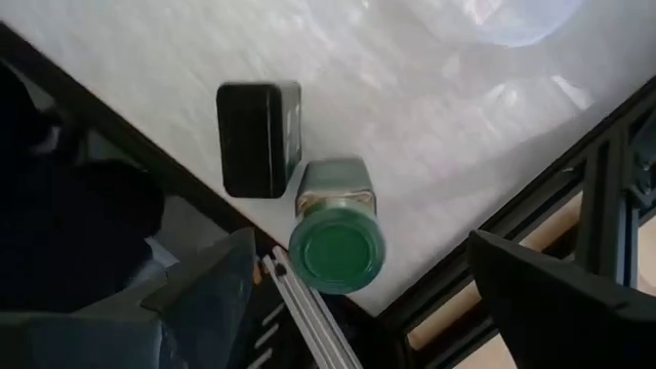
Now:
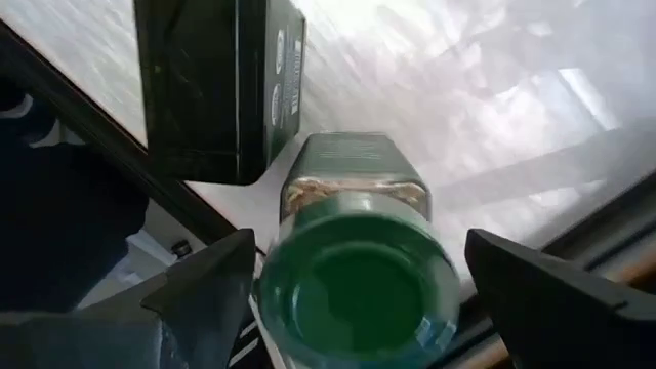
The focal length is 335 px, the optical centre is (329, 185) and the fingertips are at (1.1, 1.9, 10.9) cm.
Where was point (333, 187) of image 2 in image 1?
[323, 196]
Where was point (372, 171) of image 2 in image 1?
[344, 185]
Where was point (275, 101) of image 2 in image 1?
[288, 150]
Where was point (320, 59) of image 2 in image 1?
[311, 110]
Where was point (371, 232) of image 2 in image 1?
[341, 215]
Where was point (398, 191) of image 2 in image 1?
[358, 196]
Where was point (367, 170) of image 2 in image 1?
[341, 185]
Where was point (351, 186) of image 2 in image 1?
[332, 195]
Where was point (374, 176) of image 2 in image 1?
[345, 188]
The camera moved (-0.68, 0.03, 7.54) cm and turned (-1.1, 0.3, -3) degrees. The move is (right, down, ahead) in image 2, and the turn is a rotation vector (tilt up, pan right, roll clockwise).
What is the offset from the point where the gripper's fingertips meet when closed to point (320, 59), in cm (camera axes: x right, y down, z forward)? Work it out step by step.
Same point in image 1: (311, 110)
Lens distortion: small
Without the rotation = (311, 110) rotated by (1.1, -0.3, 3) degrees = (313, 102)
Parallax in y = 102 - 59 = 43 px
Pixels from centre = 102 - 185 = -83 px
Depth = (focal length * move down - pixels from centre * move ahead) / parallax = (335 * 0.03 - (-83) * 7.54) / 43 = (10.05 - (-625.82)) / 43 = 635.87 / 43 = 14.8 cm
Right of the camera = (x - centre x) * depth / focal length = (320 - 329) * 14.8 / 335 = -0.4 cm
Down from the camera = (y - centre y) * depth / focal length = (59 - 185) * 14.8 / 335 = -5.6 cm
Offset = (right, down, depth) - fingertips = (-0.4, -5.6, 14.8) - (1.1, 1.9, 10.9) = (-1.5, -7.5, 3.9) cm
Between the fingers? no
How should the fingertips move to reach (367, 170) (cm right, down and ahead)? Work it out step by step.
Same point in image 1: (341, 185)
Lens distortion: small
Without the rotation = (341, 185) rotated by (1.1, -0.3, 3) degrees = (339, 179)
Parallax in x = 339 - 367 = -28 px
Pixels from centre = 339 - 329 = 10 px
Depth = (focal length * move right - pixels from centre * move ahead) / parallax = (335 * (-0.68) - 10 * 7.54) / (-28) = (-227.8 - 75.4) / (-28) = -303.2 / (-28) = 10.8 cm
Right of the camera = (x - centre x) * depth / focal length = (367 - 329) * 10.8 / 335 = 1.2 cm
Down from the camera = (y - centre y) * depth / focal length = (170 - 185) * 10.8 / 335 = -0.5 cm
Offset = (right, down, depth) - fingertips = (1.2, -0.5, 10.8) - (1.1, 1.9, 10.9) = (0.1, -2.4, -0.1) cm
Between the fingers? no
